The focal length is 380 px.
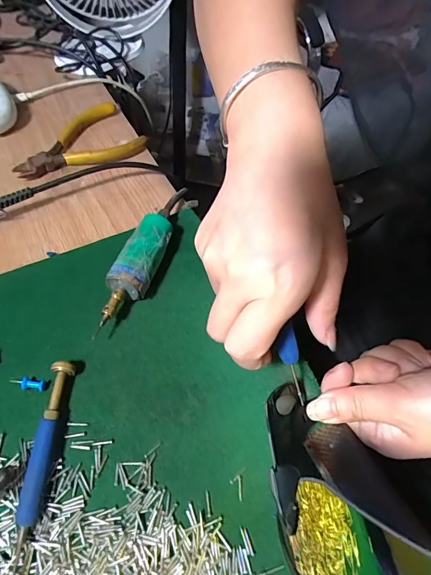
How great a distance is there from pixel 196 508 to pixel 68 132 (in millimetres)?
349

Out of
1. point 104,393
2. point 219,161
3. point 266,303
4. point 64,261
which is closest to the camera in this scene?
point 266,303

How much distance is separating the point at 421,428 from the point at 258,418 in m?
0.088

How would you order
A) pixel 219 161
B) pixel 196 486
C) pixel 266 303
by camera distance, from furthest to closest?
pixel 219 161 → pixel 196 486 → pixel 266 303

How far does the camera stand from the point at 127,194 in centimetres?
33.8

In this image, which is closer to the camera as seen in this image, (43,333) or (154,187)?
(43,333)

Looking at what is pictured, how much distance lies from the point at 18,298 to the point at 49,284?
2.4 cm

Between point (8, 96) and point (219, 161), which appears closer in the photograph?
point (8, 96)

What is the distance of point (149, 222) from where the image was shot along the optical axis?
283 mm

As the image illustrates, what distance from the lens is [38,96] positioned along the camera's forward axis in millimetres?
408

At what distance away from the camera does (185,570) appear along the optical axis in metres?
0.190

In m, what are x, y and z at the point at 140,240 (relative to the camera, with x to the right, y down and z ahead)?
(-0.054, -0.034, 0.272)

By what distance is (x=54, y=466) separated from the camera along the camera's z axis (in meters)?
0.212

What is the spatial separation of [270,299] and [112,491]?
0.455 feet

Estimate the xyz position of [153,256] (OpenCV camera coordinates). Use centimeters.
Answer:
(-4.5, -2.2, 26.9)

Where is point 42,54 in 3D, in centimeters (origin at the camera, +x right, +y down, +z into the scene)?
(-21.5, -28.8, 46.5)

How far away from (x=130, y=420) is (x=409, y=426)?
0.157m

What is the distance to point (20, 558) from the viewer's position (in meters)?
0.188

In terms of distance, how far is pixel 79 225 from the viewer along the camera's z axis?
314 mm

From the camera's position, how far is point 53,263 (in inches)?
11.49

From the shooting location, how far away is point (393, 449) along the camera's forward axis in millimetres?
218

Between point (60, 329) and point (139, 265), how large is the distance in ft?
0.233

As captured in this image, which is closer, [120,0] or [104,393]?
[104,393]
